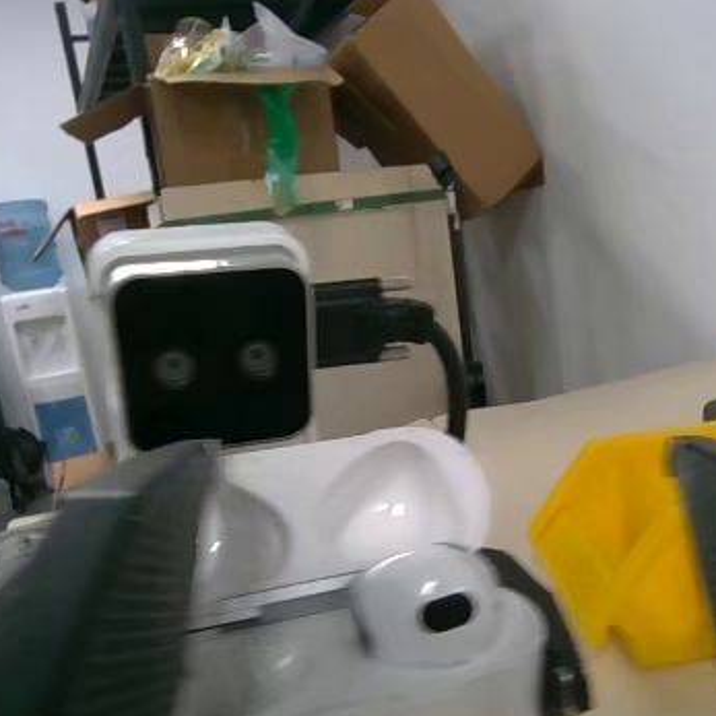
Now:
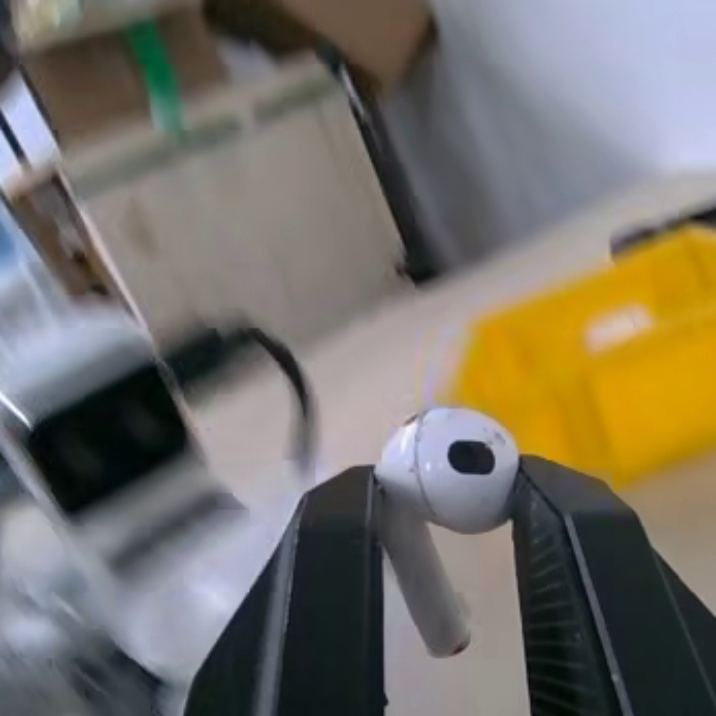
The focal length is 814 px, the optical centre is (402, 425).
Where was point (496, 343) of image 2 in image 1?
[604, 467]
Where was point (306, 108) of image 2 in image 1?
[402, 208]
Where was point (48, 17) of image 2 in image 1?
[187, 61]
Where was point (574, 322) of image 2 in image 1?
hidden
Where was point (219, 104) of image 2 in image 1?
[326, 182]
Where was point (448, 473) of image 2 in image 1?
moved
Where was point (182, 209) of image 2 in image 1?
hidden
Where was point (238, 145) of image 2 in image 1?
[329, 222]
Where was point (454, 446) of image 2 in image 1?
moved
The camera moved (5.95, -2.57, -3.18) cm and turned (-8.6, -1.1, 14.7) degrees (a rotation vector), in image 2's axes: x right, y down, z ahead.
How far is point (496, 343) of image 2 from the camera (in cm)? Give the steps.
Same point in image 1: (604, 467)
Lens distortion: small
Corrected for the turn = (604, 467) rotated by (8.6, 1.1, -14.7) degrees = (611, 290)
Disparity in x = 611 − 496 = 115 px
Pixels from centre = 611 − 402 = 209 px
Depth = (focal length × move right − pixels from centre × move ahead) / disparity = (814 × 5.95 − 209 × (-3.18)) / 115 = (4843.3 − (-664.62)) / 115 = 5507.92 / 115 = 47.9 cm
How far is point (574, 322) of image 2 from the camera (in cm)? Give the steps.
Same point in image 1: hidden, so can't triangulate
Depth ≈ 48.1 cm
